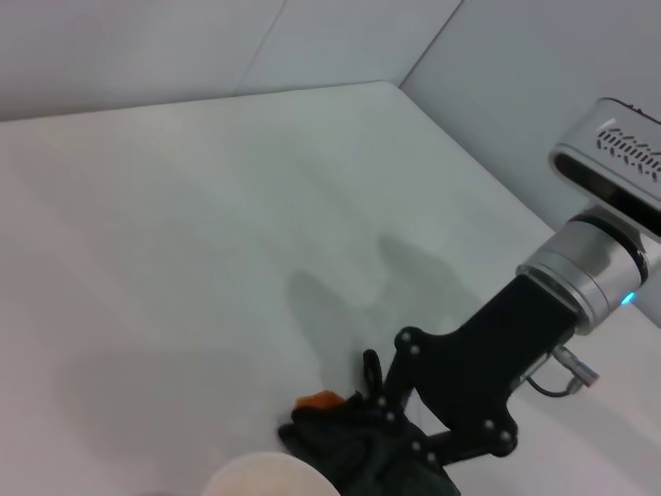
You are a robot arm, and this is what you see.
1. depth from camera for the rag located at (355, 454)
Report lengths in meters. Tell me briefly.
Looks like 0.359 m.
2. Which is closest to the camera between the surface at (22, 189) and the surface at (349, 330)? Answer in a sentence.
The surface at (22, 189) is nearer.
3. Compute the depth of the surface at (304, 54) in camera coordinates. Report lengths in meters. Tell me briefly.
Around 0.659 m.
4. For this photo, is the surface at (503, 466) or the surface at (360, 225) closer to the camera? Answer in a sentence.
Pretty sure it's the surface at (503, 466).
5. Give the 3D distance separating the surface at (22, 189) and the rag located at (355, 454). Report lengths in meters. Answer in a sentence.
I'd say 0.258 m.
